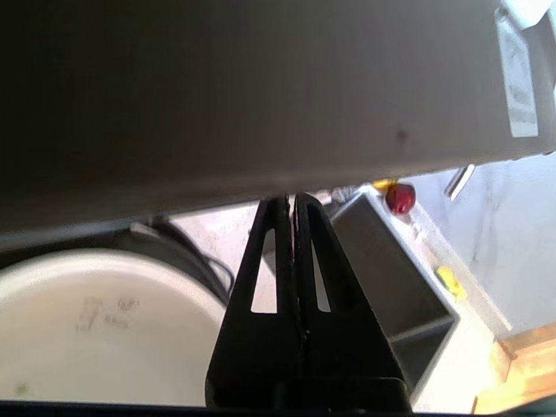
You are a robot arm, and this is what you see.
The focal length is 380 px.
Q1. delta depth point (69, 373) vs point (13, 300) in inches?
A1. 2.8 inches.

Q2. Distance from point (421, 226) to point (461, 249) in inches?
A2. 4.8 inches.

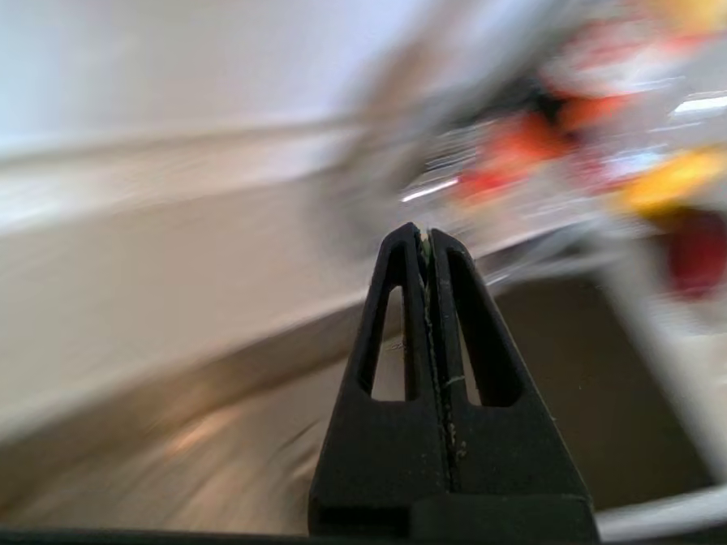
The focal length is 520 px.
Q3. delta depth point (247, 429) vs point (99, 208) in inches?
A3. 1.6 inches.

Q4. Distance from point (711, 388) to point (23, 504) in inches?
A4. 19.9 inches.

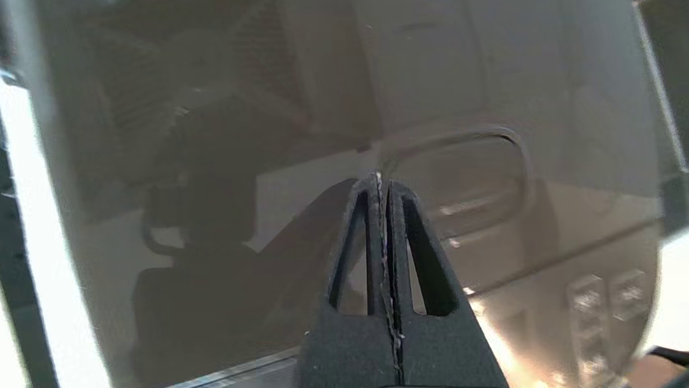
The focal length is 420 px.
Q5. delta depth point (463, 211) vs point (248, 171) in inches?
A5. 1.3 inches.

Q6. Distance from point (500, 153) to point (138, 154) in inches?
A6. 6.4 inches.

